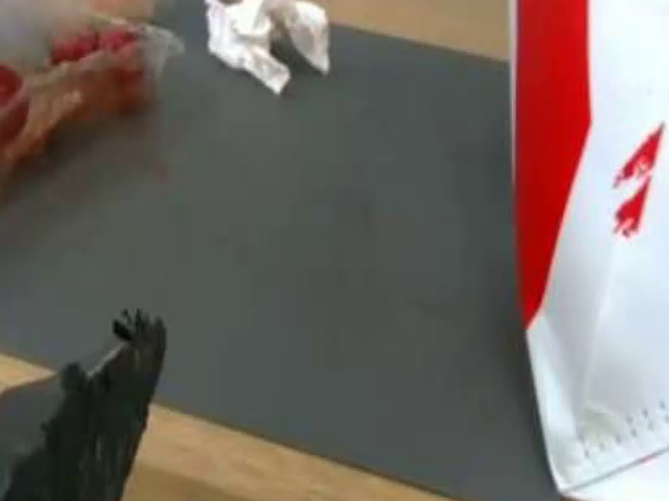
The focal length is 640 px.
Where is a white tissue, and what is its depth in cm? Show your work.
Pixel: (245, 24)
Opposite edges: (208, 41), (328, 34)
Apparent size = √((328 − 208)² + (41 − 34)²) = 120 px
Physical size ≈ 8.1 cm
Depth = focal length × physical size ÷ apparent size = 640 × 8.1 ÷ 120 = 43.2 cm
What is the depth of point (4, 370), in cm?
22.0
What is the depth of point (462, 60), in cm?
52.2
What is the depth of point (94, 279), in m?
0.260
